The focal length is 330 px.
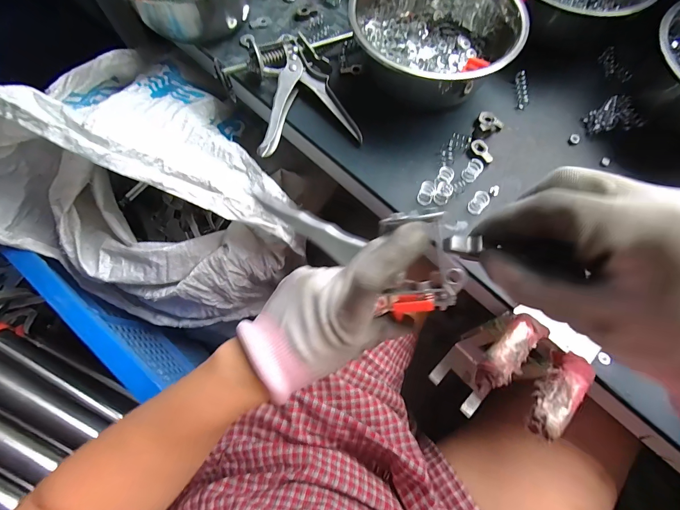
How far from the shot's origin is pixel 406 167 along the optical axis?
0.37m

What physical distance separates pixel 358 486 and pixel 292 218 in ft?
0.90

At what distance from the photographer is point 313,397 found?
35.1 cm

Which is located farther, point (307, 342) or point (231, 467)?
point (231, 467)

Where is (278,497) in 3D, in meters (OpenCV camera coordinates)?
(-0.058, 0.229, 0.307)

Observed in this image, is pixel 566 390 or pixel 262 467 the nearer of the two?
pixel 566 390

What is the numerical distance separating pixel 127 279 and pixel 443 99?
1.456 ft

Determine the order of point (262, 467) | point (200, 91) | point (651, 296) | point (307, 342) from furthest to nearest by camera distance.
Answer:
1. point (200, 91)
2. point (262, 467)
3. point (307, 342)
4. point (651, 296)

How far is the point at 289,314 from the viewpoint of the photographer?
0.22 metres

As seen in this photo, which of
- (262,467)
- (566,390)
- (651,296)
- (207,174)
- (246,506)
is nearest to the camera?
(651,296)

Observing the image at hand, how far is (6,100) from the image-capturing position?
0.951ft

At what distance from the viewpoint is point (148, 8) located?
14.67 inches

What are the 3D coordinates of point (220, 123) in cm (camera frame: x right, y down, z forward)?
(-16.5, -18.1, 44.8)

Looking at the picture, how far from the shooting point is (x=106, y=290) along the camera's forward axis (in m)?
0.49

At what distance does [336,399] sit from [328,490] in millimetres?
82

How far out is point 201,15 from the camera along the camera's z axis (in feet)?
1.27

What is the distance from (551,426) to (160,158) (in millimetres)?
438

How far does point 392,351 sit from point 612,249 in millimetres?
278

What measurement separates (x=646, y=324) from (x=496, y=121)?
1.016 feet

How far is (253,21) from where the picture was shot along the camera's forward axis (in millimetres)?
427

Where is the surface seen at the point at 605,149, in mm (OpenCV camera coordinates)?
(308, -123, 378)

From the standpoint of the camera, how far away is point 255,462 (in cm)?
33.4

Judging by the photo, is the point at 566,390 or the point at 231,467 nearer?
the point at 566,390
